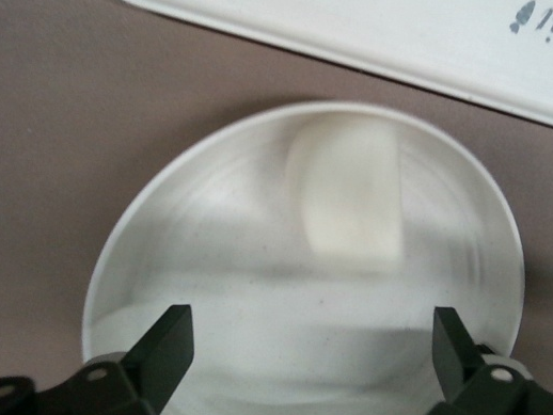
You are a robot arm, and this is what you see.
Q: From end to end, how long is the bun at 346,197?
A: Approximately 7.3 centimeters.
Q: Measure the width of the bun at 346,197 from the image.
A: Approximately 4.9 centimeters.
Q: Work out how far the bun at 346,197 is from the plate at 196,245.
A: Approximately 6.9 centimeters.
